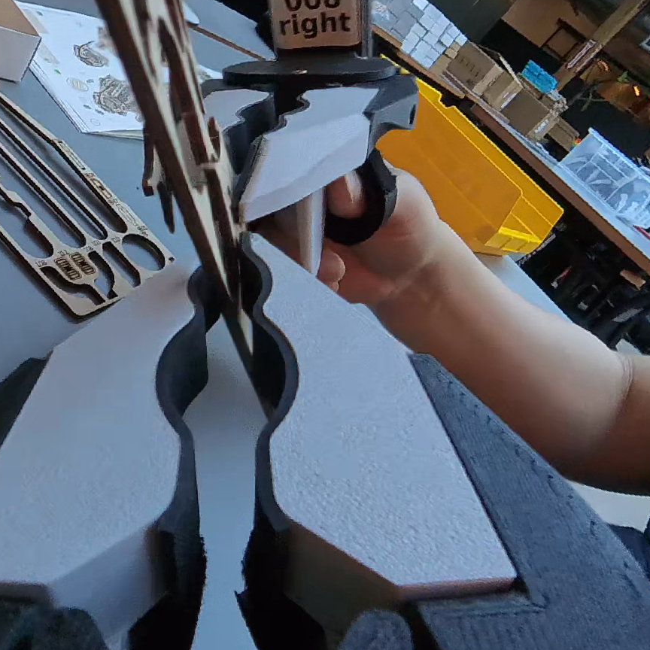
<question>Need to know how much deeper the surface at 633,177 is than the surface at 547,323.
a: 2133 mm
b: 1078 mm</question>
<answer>a</answer>
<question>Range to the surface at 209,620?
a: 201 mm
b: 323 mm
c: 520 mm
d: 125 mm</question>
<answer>a</answer>
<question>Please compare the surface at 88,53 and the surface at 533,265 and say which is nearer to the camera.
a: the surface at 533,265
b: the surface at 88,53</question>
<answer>b</answer>
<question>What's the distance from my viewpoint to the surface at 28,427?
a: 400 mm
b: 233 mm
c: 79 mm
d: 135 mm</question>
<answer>c</answer>
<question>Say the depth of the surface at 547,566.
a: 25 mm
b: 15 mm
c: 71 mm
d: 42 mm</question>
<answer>c</answer>
